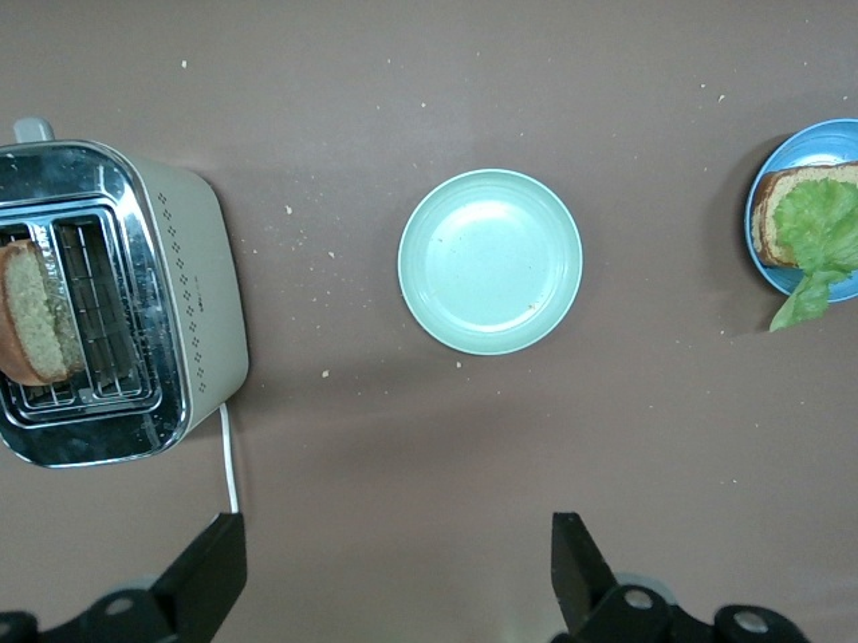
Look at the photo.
Scanning sideways across the image, starting from which edge, left or right, would the toaster turn up later?
A. right
B. left
A
In a per-half count of items, which half's total, right or left, does the toaster not add to?
A. left
B. right
B
